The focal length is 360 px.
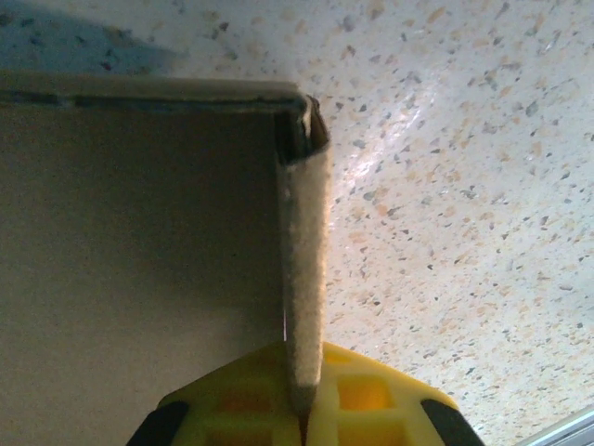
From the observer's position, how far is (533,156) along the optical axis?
99 mm

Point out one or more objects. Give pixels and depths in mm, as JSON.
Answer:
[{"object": "thin cardboard wall", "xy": [303, 278], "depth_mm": 56}]

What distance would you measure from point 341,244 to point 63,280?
0.255ft

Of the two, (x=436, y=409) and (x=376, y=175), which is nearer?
(x=436, y=409)

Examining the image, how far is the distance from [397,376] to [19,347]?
10.8cm

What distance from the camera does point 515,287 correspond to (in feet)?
0.428

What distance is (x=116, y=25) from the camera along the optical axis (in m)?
0.069

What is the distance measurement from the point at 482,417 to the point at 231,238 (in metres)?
0.177

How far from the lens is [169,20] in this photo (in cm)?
7.0

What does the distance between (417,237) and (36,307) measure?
111 mm

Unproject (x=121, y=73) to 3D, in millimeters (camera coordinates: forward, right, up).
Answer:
(74, -36, 31)

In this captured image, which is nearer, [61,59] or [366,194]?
[61,59]

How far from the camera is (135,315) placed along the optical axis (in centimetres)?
10.7

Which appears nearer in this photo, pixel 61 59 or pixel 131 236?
pixel 61 59

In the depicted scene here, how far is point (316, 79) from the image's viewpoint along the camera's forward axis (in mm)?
80

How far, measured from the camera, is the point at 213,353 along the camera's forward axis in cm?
12.0

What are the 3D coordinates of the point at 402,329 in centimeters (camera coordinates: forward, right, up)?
(13.7, 3.9, -3.9)

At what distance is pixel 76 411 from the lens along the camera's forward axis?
0.125 metres
